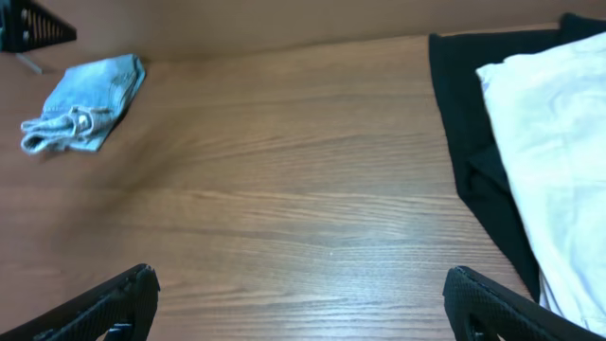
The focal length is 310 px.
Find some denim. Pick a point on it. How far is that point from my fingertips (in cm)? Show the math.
Where the fingertips would meet: pixel (299, 282), depth: about 9.5 cm
Denim: pixel (93, 94), depth: about 72.5 cm
Forward = object depth - fingertip depth = 72.5 - 9.5 = 63.0 cm
Right of the fingertips: about -49.3 cm
Down from the fingertips: about -21.3 cm
Distance = sqrt(forward^2 + right^2 + down^2) = sqrt(63.0^2 + (-49.3)^2 + (-21.3)^2) = 82.8 cm
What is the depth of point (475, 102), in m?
0.54
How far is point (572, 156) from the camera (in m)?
0.42
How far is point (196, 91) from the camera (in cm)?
72.5
